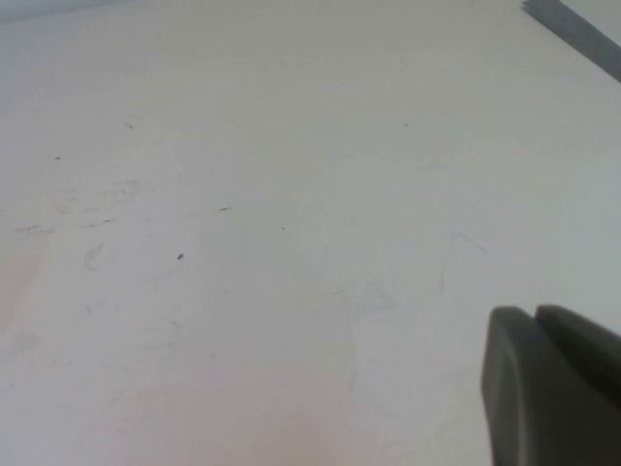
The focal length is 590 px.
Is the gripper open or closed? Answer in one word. Closed
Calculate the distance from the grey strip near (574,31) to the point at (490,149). 19.7 centimeters
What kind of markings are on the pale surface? It has scattered small dark specks, scuffs and faint scratches.
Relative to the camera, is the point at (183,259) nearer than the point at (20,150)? yes
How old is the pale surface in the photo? I can't tell the surface's age from the photo.
